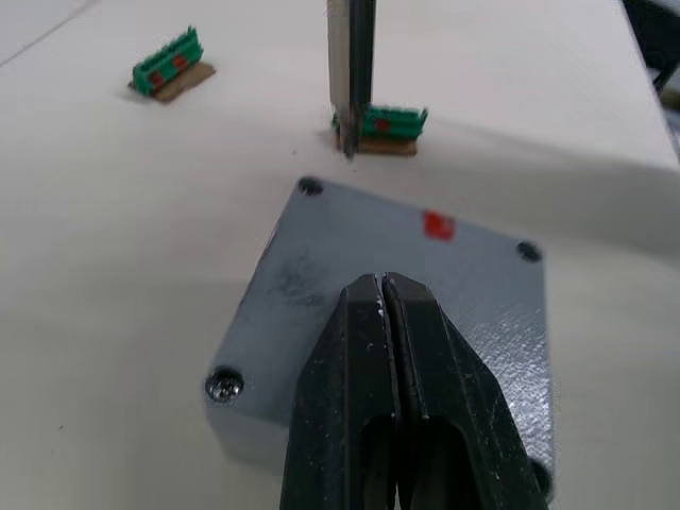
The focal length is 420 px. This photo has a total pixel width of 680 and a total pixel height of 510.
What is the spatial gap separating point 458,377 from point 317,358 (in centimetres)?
2.5

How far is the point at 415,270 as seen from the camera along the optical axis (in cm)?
11.1

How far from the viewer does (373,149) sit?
21.7 centimetres

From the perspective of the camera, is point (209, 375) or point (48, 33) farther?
point (48, 33)

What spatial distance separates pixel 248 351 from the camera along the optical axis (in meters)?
0.091

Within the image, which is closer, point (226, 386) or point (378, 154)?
point (226, 386)

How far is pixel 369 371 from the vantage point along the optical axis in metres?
0.064

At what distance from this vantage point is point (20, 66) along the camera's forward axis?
216mm

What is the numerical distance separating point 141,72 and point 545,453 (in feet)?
0.746

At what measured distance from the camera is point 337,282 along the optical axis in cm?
10.5

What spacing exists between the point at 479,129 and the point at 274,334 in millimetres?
203

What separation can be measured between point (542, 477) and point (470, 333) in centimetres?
3.3

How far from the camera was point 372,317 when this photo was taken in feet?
0.260

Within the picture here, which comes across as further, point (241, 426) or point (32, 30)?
point (32, 30)

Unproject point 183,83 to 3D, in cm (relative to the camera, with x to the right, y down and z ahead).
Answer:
(-8.6, -9.2, 22.4)

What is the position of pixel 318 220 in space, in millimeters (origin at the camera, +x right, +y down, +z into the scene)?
(-6, -9, 116)

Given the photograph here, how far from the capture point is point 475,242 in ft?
0.394

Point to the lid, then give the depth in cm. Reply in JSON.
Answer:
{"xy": [424, 266], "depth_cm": 11.3}
